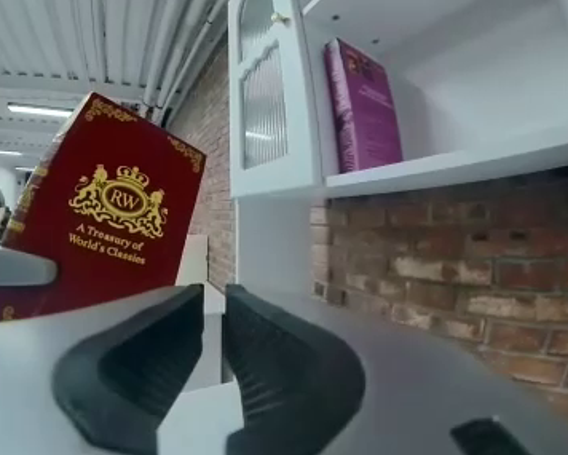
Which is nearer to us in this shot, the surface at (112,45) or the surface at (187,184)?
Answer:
surface at (187,184)
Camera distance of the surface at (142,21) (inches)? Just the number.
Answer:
53.1
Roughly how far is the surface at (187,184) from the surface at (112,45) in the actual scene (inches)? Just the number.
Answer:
102.5
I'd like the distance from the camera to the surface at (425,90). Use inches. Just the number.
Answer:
16.7
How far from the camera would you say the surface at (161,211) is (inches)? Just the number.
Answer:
9.7
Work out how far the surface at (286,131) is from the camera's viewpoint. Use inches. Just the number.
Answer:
16.1
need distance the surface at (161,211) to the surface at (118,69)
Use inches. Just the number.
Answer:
116.5
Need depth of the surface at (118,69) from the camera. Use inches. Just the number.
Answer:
75.6
